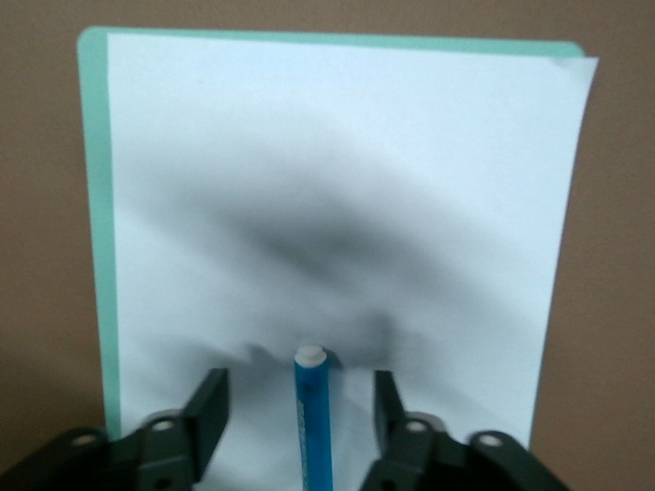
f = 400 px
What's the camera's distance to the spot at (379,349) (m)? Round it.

0.20 metres

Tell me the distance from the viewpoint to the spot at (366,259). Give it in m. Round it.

0.19 metres

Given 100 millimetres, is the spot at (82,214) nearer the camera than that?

nope

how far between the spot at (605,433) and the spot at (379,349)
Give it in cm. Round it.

13 centimetres

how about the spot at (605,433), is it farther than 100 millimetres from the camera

yep

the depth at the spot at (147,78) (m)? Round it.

0.18 metres

